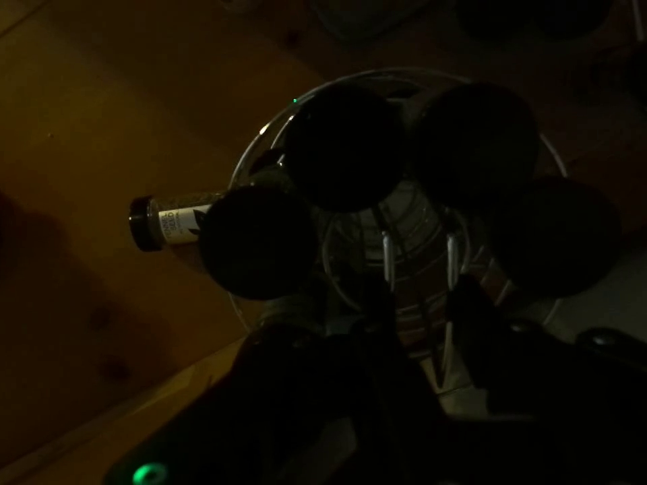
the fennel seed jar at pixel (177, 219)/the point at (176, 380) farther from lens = The point at (176, 380).
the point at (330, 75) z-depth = 0.39 meters.
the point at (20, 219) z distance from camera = 0.43 meters.
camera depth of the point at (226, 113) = 0.40 meters.
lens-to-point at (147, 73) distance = 0.39 meters.
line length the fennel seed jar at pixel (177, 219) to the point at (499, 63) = 0.28 meters.
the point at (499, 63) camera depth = 0.38 meters.
